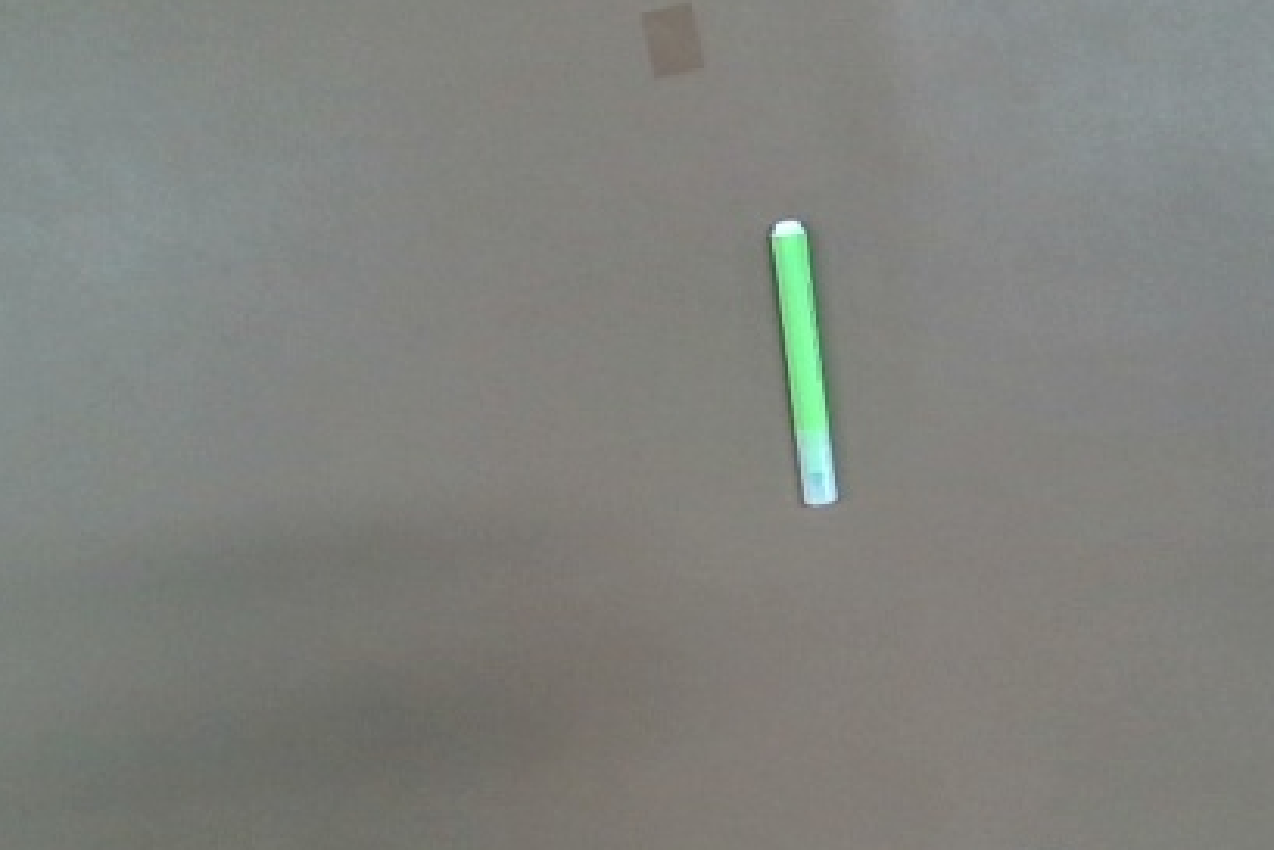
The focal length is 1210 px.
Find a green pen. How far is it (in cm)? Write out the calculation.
Position in the image: (786, 238)
Edges: (787, 221), (820, 506)
Span in the image = sqrt((820 - 787)^2 + (506 - 221)^2) = 287 px
Real span ≈ 13.4 cm
Distance = focal length * real span / span in the image = 1210 * 13.4 / 287 = 56.5 cm
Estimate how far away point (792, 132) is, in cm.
55.5
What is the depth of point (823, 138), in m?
0.555
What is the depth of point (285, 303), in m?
0.570
